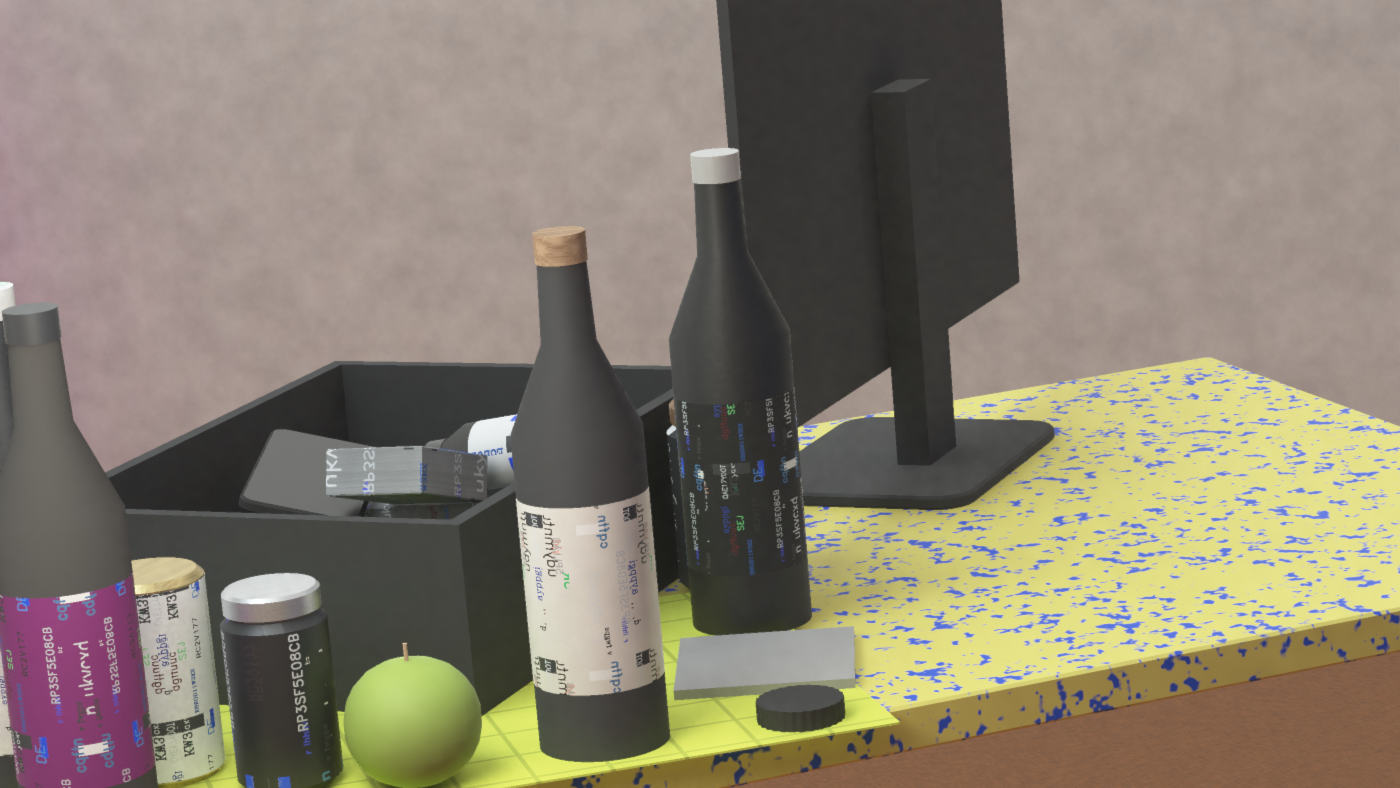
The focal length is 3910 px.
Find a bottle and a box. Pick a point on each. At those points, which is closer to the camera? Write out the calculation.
Bottle: pixel (585, 531), depth ≈ 219.5 cm
Box: pixel (406, 475), depth ≈ 244.5 cm
Compare the depths: 219.5 < 244.5
Answer: bottle
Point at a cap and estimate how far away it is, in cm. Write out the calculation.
Position in the image: (800, 708)
Opposite edges: (756, 712), (844, 704)
Size in the image = √((844 - 756)² + (712 - 704)²) = 88 px
Actual size ≈ 5.1 cm
Distance from the camera = focal length × actual size / size in the image = 3910 × 5.1 / 88 = 226.6 cm
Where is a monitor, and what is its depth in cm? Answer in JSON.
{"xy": [879, 226], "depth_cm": 276.5}
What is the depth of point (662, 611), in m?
2.514
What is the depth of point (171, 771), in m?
2.236
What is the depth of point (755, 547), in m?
2.430
